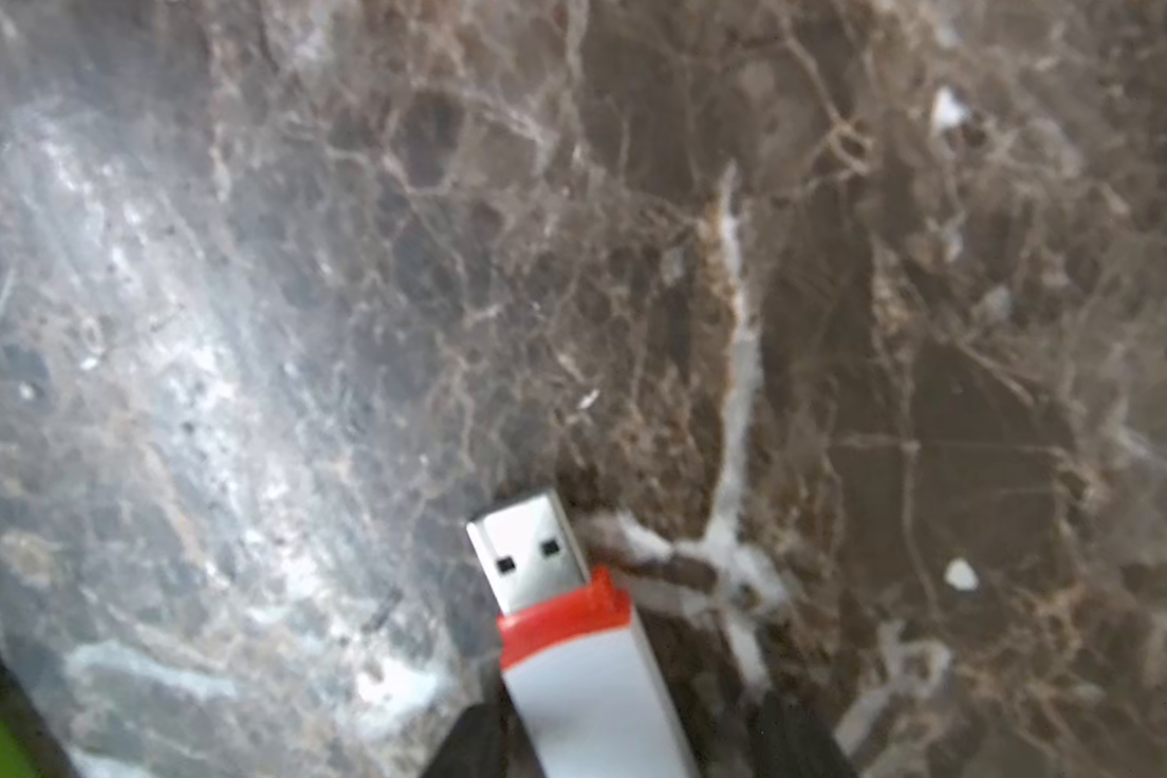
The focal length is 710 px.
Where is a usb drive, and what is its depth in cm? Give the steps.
Pixel: (596, 745)
Opposite edges: (525, 734), (662, 680)
Size in the image = sqrt((662 - 525)**2 + (734 - 680)**2) = 147 px
Real size ~ 1.9 cm
Depth = focal length * real size / size in the image = 710 * 1.9 / 147 = 9.2 cm
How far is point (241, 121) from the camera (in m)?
0.087
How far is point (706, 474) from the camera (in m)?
0.092
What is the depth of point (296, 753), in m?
0.100
